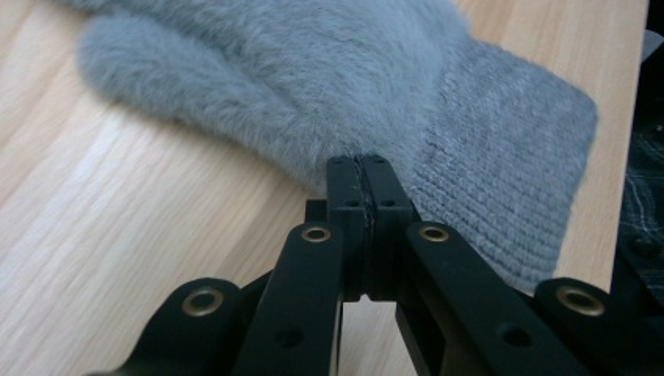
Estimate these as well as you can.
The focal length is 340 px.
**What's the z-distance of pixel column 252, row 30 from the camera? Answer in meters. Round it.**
The camera is 0.12 m from pixel column 252, row 30.

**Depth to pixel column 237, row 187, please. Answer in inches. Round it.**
About 5 in from the camera.

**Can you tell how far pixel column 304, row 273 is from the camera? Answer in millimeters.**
Depth: 64 mm.

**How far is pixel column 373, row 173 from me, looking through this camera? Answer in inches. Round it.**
Looks like 4 in.

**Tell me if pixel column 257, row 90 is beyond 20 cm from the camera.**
no

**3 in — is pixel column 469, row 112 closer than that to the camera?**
no

